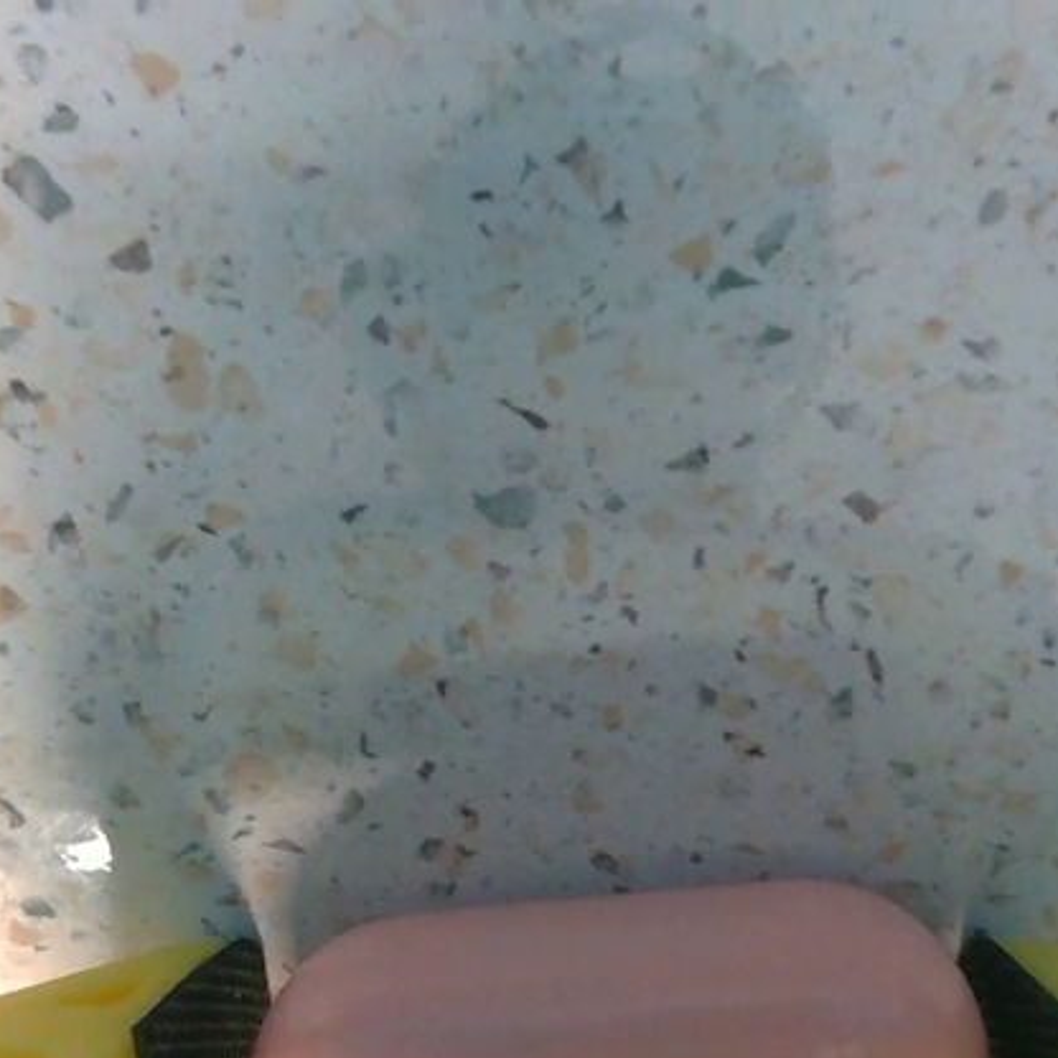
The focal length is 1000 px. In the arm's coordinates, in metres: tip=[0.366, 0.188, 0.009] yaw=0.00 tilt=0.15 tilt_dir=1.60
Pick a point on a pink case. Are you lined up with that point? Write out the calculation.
Pink case: at (614, 1051)
Where the gripper would land: (605, 990)
Gap right in the picture ≈ 0.001 m
Gap up in the picture ≈ 0.010 m (measured parallel to the ground, though from here the point appears below the landing spot)
Picture right, in the arm's axes = (cos(yaw), sin(yaw)) = (cos(0.00), sin(0.00)) = (1.000, 0.000)
Picture up, in the arm's axes = (-sin(yaw), cos(yaw)) = (0.000, 1.000)
Move = gap right × picture right + gap up × picture up = 0.001 × (1.000, 0.000) + 0.010 × (0.000, 1.000) = (0.001, 0.010) m
New position = tip + move = (0.366, 0.188) + (0.001, 0.010) = (0.367, 0.198) m
Distance to move = √(0.001² + 0.010²) = 0.010 m
Lined up (within 0.02 m)? 0.010 < 0.02, so yes
